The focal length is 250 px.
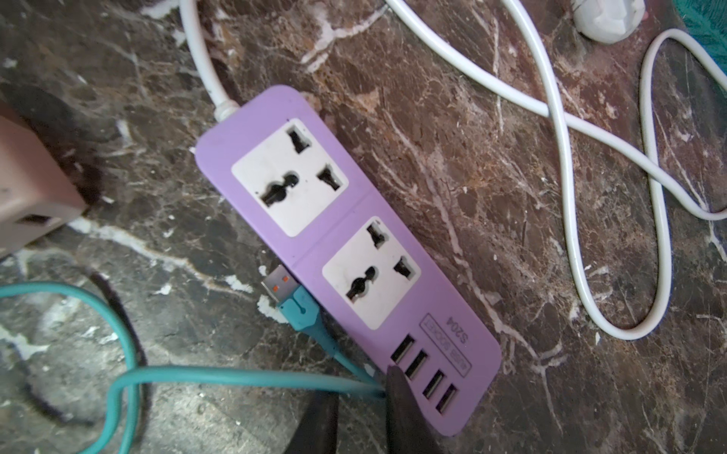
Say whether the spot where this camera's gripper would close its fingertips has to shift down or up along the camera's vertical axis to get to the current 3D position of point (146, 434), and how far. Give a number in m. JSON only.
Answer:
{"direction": "down", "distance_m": 0.027}

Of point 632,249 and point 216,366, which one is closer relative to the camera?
point 216,366

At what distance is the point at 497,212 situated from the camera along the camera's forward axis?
172 millimetres

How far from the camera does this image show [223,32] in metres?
0.127

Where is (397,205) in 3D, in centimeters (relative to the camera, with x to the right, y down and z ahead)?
(2.2, -1.5, 14.9)

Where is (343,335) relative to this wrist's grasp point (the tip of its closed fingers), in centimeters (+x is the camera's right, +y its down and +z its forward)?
(-0.9, -0.1, 3.9)

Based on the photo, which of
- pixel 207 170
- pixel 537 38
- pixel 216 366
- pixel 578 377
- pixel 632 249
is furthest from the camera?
pixel 632 249

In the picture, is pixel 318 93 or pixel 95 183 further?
pixel 318 93

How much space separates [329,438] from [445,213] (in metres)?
0.128

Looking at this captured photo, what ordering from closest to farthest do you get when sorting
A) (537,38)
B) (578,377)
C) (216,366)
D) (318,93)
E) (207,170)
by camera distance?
1. (207,170)
2. (216,366)
3. (318,93)
4. (537,38)
5. (578,377)

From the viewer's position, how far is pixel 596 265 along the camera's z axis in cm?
19.9

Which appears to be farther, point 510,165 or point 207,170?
point 510,165

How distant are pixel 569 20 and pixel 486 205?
7.01 inches

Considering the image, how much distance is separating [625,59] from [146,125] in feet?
1.219

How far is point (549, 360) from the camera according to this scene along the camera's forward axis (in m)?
0.176

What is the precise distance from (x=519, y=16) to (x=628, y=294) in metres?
0.217

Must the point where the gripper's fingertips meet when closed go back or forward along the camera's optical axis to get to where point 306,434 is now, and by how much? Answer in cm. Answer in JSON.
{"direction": "back", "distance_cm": 3.3}

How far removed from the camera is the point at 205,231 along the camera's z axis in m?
0.118

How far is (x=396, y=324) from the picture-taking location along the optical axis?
0.110m

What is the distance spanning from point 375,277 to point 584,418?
20.1 centimetres

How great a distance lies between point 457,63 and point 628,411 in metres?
0.276

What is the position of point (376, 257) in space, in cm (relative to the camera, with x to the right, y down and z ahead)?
(0.7, 1.0, 11.0)

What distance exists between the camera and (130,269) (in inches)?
4.25

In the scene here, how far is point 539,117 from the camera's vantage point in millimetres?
192

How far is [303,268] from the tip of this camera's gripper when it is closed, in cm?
4.5

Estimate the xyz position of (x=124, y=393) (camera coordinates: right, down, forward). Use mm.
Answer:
(-96, 61, 104)

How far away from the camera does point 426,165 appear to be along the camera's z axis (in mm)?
158
